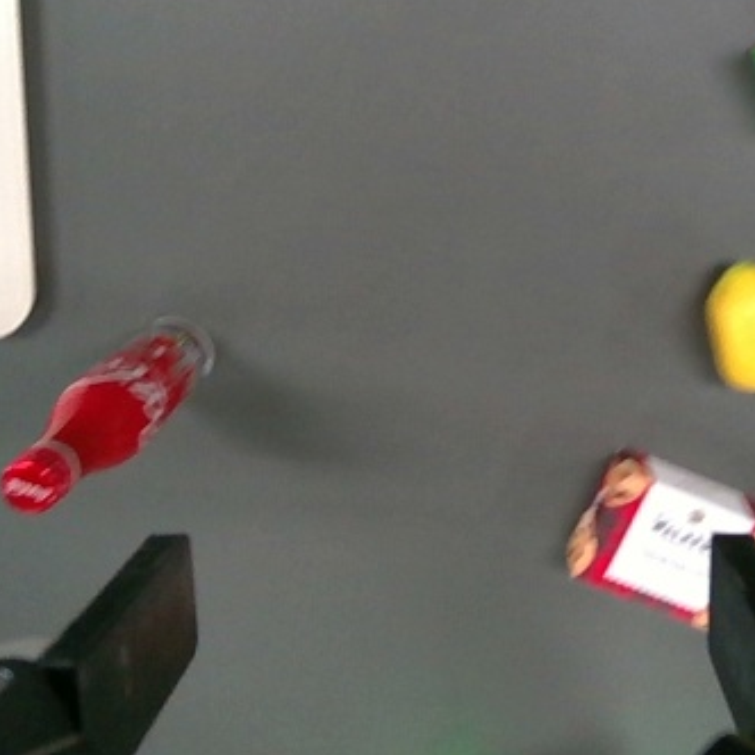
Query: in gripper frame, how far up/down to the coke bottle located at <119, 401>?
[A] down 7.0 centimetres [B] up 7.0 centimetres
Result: A
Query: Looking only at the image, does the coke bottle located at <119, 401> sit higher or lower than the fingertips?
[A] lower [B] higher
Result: B
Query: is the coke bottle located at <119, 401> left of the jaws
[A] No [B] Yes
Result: B
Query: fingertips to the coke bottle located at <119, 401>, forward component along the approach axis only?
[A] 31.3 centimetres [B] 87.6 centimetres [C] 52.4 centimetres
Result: A
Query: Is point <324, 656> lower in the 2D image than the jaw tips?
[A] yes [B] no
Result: A
